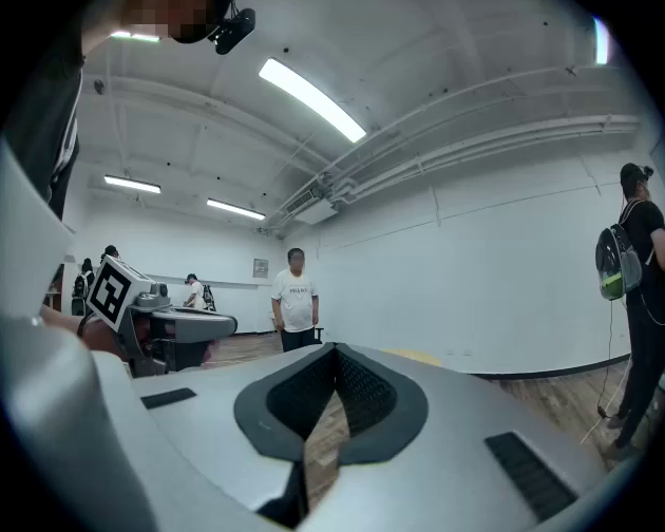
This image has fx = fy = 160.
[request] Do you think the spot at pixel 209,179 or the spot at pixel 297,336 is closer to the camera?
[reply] Closer: the spot at pixel 297,336
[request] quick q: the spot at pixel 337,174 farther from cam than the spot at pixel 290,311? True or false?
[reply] True
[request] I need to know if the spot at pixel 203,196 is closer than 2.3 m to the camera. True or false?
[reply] False
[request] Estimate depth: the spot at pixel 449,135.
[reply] 1.70 m or so.
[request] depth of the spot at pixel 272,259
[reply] 4.68 m from the camera.
